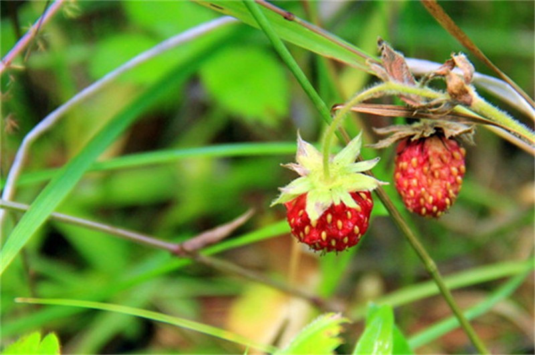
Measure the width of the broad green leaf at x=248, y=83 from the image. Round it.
2 cm
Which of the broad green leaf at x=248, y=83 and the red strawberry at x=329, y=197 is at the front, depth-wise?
the red strawberry
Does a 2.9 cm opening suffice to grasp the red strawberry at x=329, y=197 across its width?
yep
